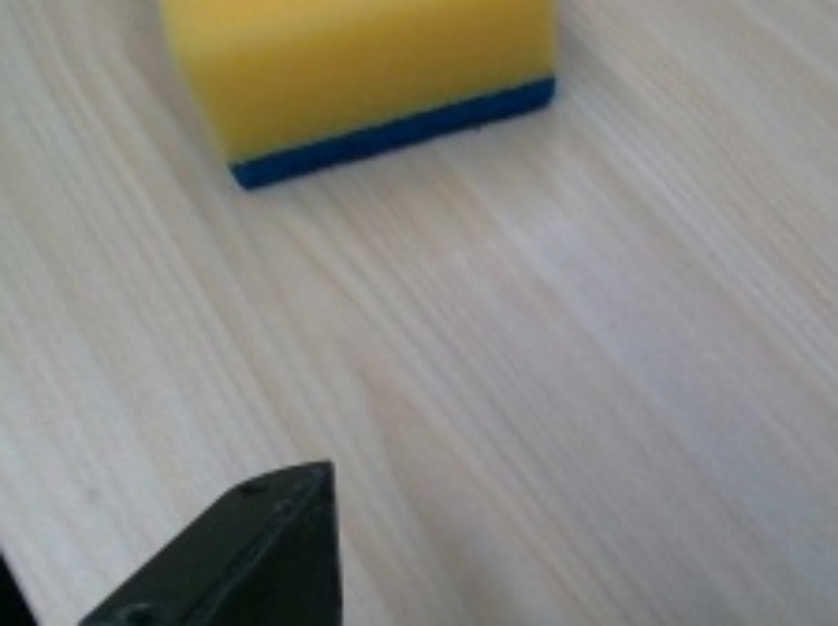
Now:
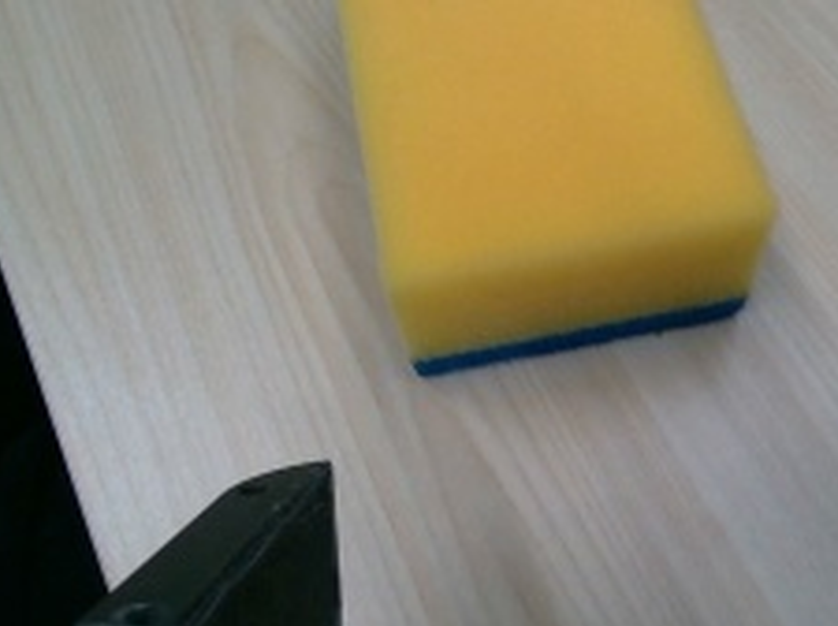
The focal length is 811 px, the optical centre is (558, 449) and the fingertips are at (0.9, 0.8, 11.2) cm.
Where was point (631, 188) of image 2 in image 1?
out of view
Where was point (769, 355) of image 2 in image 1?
[601, 155]
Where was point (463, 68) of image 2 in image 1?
out of view
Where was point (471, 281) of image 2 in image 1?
[264, 53]
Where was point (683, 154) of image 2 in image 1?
out of view
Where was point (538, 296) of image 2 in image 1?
[340, 76]
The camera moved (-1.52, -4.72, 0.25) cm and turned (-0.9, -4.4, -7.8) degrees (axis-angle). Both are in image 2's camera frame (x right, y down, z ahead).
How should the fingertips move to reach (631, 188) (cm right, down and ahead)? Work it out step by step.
Match in image 1: out of view, so can't triangulate
Depth by eye: about 14.0 cm
Right of the camera = (x - centre x) * depth / focal length = (631 - 558) * 14.0 / 811 = 1.3 cm
Down from the camera = (y - centre y) * depth / focal length = (188 - 449) * 14.0 / 811 = -4.5 cm
Offset = (right, down, depth) - fingertips = (1.3, -4.5, 14.0) - (0.9, 0.8, 11.2) = (0.4, -5.3, 2.8) cm
Between the fingers? no
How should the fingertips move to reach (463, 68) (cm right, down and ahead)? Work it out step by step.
Match in image 1: out of view, so can't triangulate
Depth by eye: about 14.8 cm
Right of the camera = (x - centre x) * depth / focal length = (463 - 558) * 14.8 / 811 = -1.7 cm
Down from the camera = (y - centre y) * depth / focal length = (68 - 449) * 14.8 / 811 = -7.0 cm
Offset = (right, down, depth) - fingertips = (-1.7, -7.0, 14.8) - (0.9, 0.8, 11.2) = (-2.6, -7.8, 3.6) cm
Between the fingers? no
